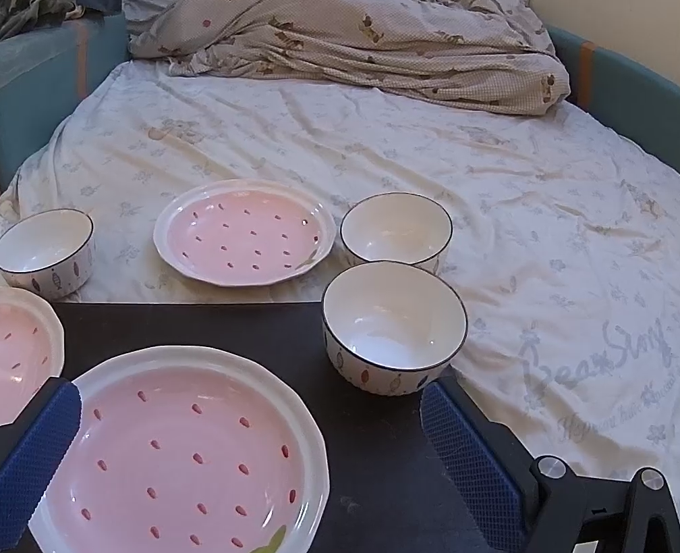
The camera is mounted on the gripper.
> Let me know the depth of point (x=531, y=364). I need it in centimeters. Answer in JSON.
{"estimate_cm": 34.0}
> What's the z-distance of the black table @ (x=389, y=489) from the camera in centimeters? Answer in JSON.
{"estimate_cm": 26.4}
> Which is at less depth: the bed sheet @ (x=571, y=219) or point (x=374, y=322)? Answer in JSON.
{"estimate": "point (x=374, y=322)"}
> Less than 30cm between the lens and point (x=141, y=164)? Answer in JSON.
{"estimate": false}
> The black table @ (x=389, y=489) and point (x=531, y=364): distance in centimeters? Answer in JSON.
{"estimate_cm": 17.0}
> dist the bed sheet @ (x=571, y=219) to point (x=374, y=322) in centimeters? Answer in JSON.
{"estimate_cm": 39.6}
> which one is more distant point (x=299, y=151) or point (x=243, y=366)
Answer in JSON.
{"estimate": "point (x=299, y=151)"}
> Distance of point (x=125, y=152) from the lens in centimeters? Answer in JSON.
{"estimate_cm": 56.2}
